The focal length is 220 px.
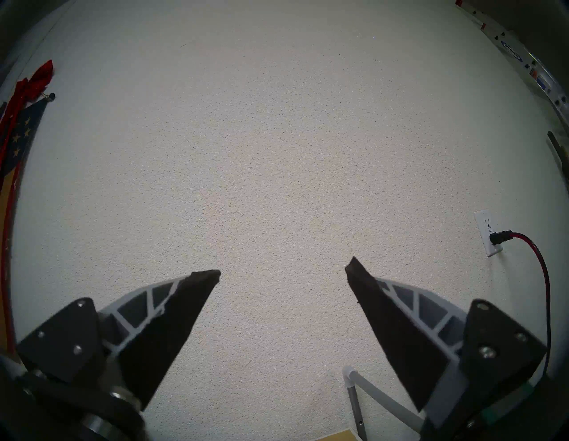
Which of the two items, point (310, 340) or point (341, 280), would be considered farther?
point (341, 280)

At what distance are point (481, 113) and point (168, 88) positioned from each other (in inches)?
37.92

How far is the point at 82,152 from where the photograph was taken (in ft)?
1.367

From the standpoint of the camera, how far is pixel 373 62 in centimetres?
59.5

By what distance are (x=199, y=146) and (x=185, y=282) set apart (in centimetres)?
41.6

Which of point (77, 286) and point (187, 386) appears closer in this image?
point (187, 386)

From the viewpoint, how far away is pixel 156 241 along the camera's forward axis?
37.7 centimetres

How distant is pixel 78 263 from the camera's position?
1.138 ft

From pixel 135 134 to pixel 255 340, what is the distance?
48.9 cm

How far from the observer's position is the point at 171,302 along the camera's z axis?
7.9 centimetres

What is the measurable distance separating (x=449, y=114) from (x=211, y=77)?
68.4cm

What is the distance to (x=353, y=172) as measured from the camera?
0.461 metres

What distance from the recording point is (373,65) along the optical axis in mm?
590

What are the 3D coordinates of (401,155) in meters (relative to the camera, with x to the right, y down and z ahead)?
(0.284, -0.145, 0.490)

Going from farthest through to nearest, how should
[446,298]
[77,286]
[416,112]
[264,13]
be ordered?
[264,13] > [416,112] > [446,298] > [77,286]

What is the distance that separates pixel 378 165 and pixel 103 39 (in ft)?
3.200

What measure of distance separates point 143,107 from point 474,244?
84.0 cm

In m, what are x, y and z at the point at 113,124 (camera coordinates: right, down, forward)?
(-0.394, -0.214, 0.445)

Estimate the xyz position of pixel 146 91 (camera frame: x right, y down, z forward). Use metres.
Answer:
(-0.336, -0.311, 0.483)

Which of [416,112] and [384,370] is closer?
[384,370]

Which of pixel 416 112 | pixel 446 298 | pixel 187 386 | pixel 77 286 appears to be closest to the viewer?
pixel 187 386

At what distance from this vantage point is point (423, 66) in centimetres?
62.8

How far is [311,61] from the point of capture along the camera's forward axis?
1.849 feet
